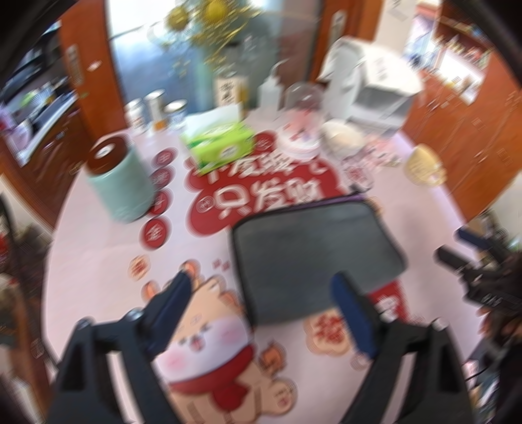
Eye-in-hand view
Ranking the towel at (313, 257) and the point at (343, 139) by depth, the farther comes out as the point at (343, 139).
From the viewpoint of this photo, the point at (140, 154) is 431 mm away.
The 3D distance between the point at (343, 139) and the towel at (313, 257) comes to 323 mm.
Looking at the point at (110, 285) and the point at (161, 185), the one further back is the point at (161, 185).
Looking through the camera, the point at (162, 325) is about 70 mm away.
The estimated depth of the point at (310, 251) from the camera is 315 mm.
